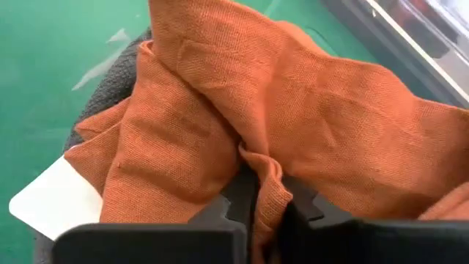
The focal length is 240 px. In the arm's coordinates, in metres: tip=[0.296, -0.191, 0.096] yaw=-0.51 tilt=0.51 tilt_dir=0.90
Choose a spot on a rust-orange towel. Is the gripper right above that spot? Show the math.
Rust-orange towel: at (308, 110)
Spot straight below the gripper: (239, 171)
Offset right in the image ≈ 0.018 m
Offset up in the image ≈ 0.026 m
Image right, in the arm's axes = (cos(yaw), sin(yaw)) = (cos(-0.51), sin(-0.51)) = (0.873, -0.488)
Image up, in the arm's axes = (-sin(yaw), cos(yaw)) = (0.488, 0.873)
Move = offset right · image right + offset up · image up = 0.018 · (0.873, -0.488) + 0.026 · (0.488, 0.873) = (0.028, 0.014) m
Goal = tip + move = (0.296, -0.191) + (0.028, 0.014) = (0.324, -0.177) m
Length of the move = √(0.028² + 0.014²) = 0.031 m
Lined up (within 0.02 m)? 0.031 ≥ 0.02, so no
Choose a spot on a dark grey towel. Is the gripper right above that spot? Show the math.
Dark grey towel: at (110, 88)
Spot straight below the gripper: (239, 171)
Offset right in the image ≈ -0.076 m
Offset up in the image ≈ 0.044 m
Image right, in the arm's axes = (cos(yaw), sin(yaw)) = (cos(-0.51), sin(-0.51)) = (0.873, -0.488)
Image up, in the arm's axes = (-sin(yaw), cos(yaw)) = (0.488, 0.873)
Move = offset right · image right + offset up · image up = -0.076 · (0.873, -0.488) + 0.044 · (0.488, 0.873) = (-0.045, 0.075) m
Goal = tip + move = (0.296, -0.191) + (-0.045, 0.075) = (0.251, -0.116) m
Length of the move = √((-0.045)² + 0.075²) = 0.087 m
Lined up (within 0.02 m)? 0.087 ≥ 0.02, so no
